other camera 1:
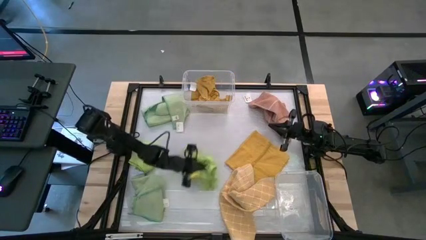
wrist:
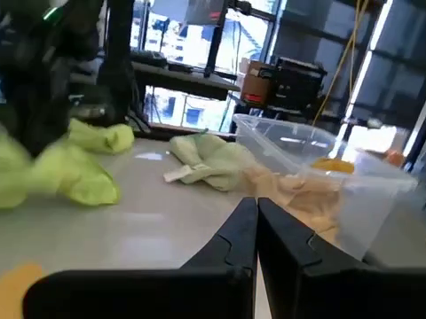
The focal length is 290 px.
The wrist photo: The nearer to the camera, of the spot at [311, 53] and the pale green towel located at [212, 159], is the pale green towel located at [212, 159].
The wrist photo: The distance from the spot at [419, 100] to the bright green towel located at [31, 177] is 538.6 cm.
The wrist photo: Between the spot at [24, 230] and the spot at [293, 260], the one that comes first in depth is the spot at [293, 260].
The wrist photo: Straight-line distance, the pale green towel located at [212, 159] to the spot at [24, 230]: 34.9 cm.
